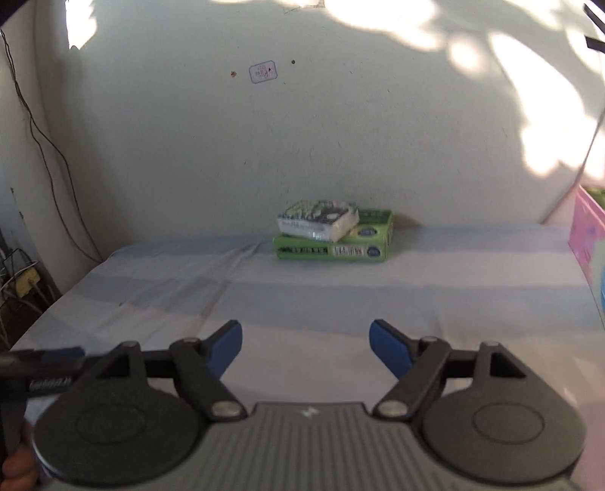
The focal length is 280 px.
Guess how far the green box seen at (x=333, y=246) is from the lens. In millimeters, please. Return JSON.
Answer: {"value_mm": 282}
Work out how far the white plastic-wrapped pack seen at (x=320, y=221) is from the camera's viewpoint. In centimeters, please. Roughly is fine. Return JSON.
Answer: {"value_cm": 27}
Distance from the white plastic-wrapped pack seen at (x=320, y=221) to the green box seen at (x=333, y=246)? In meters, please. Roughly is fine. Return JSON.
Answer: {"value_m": 0.03}
